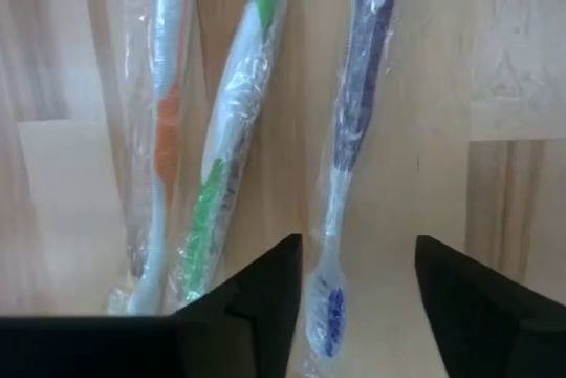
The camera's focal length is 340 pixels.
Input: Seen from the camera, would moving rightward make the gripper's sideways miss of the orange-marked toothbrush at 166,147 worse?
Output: yes
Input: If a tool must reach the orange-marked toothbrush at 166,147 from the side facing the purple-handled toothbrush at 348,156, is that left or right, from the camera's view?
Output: right
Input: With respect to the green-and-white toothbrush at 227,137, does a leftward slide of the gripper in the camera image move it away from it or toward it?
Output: toward it
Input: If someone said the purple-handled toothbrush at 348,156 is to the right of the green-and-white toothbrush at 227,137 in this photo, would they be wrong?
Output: no
